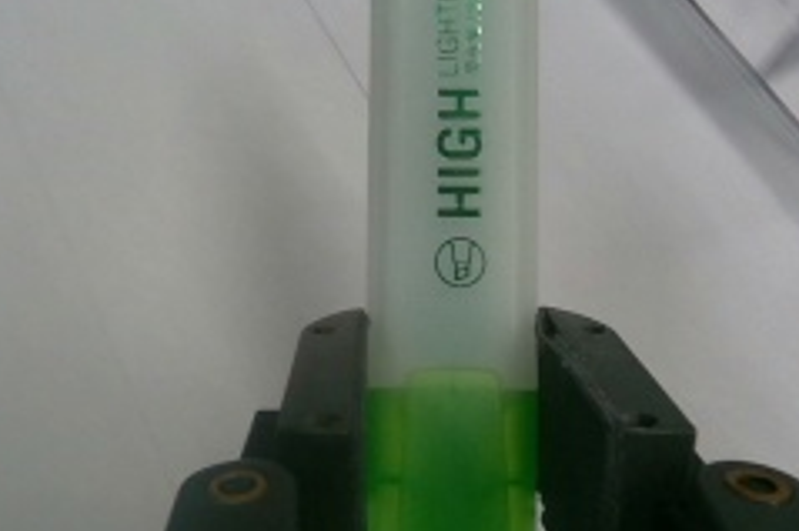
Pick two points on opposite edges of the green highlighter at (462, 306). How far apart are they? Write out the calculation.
Real size ~ 1.9 cm
Opposite edges: (367, 306), (531, 307)
Size in pixels = sqrt((531 - 367)**2 + (307 - 306)**2) = 164 px
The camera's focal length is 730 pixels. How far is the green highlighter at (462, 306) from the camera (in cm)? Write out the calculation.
Distance = focal length * real size / size in pixels = 730 * 1.9 / 164 = 8.5 cm
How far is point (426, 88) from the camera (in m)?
0.09
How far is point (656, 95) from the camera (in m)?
0.21
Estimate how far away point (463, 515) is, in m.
0.08
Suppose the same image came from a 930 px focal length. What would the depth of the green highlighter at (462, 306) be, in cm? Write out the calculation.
Distance = focal length * real size / size in pixels = 930 * 1.9 / 164 = 10.8 cm
